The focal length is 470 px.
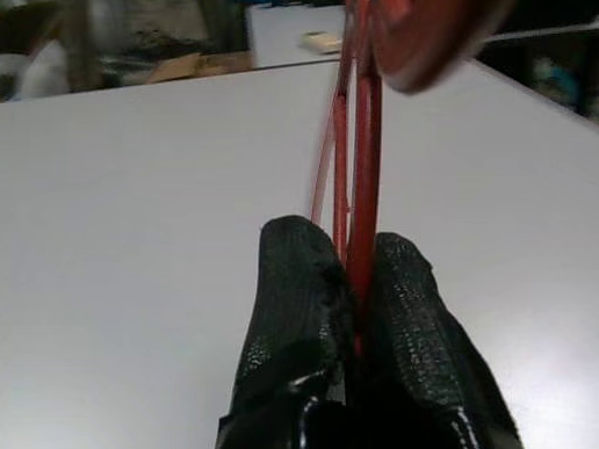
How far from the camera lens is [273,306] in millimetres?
68

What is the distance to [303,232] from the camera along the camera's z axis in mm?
81

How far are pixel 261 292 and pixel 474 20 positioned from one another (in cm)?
4.7

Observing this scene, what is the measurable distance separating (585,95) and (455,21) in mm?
1078

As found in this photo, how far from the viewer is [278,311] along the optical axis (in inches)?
2.63

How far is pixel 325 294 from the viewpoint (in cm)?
6.7

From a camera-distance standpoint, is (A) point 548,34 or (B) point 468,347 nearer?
(B) point 468,347

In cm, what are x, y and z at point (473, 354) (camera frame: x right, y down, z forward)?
(2.3, 1.7, 6.4)

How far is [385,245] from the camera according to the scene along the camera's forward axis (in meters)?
0.08

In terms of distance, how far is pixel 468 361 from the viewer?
62mm

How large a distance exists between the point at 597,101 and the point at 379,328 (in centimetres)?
109.5

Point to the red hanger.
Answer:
[361,134]

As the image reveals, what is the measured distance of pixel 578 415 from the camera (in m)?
0.21

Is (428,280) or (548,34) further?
(548,34)

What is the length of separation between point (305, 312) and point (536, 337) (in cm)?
23.3

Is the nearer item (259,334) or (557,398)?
(259,334)

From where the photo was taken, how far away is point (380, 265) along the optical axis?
7.9cm

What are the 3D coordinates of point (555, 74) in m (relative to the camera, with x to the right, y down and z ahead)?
(0.534, -0.313, 0.966)
